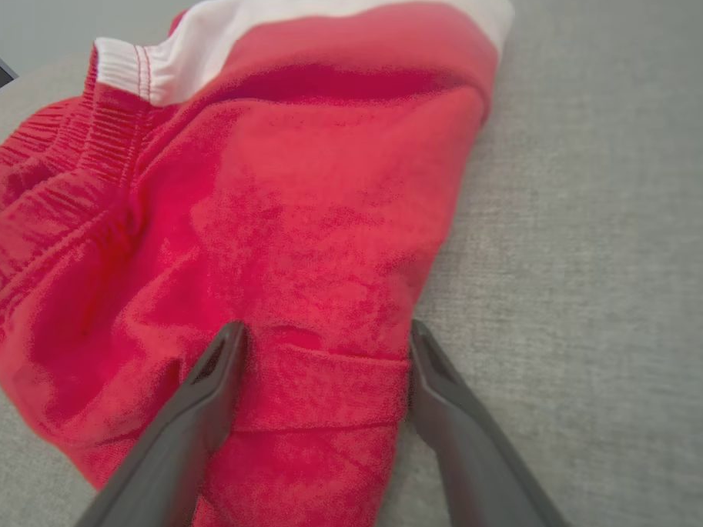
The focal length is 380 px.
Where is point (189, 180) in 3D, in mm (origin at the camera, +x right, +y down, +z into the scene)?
(-57, -29, 132)

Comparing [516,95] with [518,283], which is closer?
[518,283]

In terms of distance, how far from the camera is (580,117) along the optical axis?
114mm

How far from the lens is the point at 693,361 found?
0.074 metres

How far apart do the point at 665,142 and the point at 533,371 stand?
0.228 ft

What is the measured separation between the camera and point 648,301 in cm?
8.2

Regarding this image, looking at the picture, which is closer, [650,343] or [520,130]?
[650,343]

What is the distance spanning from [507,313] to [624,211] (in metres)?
0.037

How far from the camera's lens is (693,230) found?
0.087 meters

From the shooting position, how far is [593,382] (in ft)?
0.251

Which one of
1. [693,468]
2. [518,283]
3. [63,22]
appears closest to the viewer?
[693,468]

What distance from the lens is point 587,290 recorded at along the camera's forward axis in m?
0.086

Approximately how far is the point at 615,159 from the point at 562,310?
1.78 inches

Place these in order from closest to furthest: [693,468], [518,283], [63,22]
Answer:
[693,468] → [518,283] → [63,22]

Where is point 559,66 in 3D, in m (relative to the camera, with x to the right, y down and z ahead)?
(0.065, -0.062, 0.129)

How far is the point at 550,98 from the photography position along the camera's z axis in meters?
0.122

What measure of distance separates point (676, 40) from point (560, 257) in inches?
3.44

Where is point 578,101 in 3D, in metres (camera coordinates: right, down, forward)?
(0.065, -0.046, 0.118)

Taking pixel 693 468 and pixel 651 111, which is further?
pixel 651 111

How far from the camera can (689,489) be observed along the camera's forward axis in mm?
64

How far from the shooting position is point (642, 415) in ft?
0.235

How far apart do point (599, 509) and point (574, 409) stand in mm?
18
